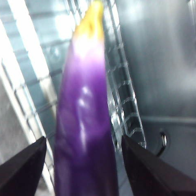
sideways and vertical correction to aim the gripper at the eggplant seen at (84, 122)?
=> 0.0 centimetres left; 2.4 centimetres up
